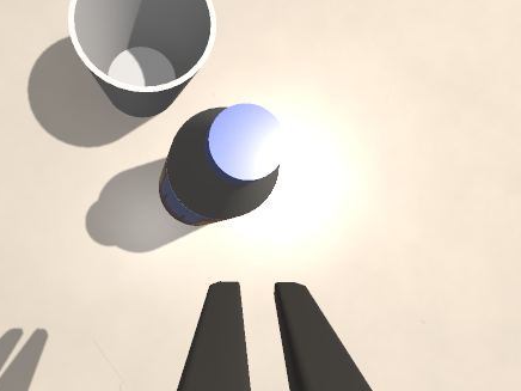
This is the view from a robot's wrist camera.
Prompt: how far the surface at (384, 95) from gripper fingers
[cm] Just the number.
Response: 31.4

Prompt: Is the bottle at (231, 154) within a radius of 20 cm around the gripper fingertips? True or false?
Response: True.

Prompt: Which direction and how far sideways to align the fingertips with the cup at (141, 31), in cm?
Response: left: 5.5

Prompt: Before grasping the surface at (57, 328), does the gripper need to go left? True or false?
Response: True.

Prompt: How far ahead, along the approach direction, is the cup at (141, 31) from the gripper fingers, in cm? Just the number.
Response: 26.0

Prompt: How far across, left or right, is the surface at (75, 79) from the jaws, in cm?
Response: left: 10.3

